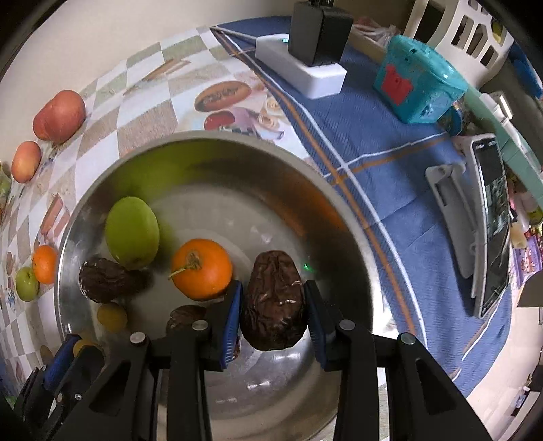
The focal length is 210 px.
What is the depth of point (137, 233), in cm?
10.6
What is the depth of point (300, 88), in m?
0.170
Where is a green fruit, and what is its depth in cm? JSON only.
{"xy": [132, 232], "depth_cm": 10.5}
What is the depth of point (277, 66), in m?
0.174
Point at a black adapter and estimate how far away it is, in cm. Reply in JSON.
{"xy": [305, 58], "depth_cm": 14.0}
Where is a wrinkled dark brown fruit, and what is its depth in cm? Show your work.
Position in the image: (273, 299)
Opposite edges: (242, 301), (304, 301)
Apparent span = 304 − 242 = 62 px
Actual span ≈ 3.1 cm
Depth = focal length × actual span ÷ apparent span = 210 × 3.1 ÷ 62 = 10.5 cm
